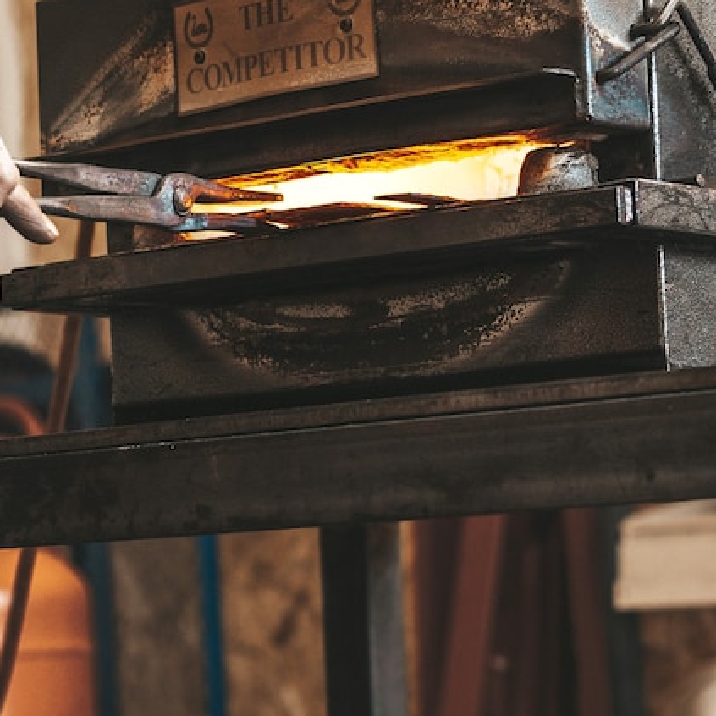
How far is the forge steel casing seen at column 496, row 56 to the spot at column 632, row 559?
~1.65 metres.

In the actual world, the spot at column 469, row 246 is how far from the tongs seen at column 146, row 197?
~0.21 metres.

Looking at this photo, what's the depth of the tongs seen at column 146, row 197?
~1.97 metres.

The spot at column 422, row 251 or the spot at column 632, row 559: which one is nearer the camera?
The spot at column 422, row 251.

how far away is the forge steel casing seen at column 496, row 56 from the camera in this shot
~1.94 metres.

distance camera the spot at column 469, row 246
~1.91 metres.

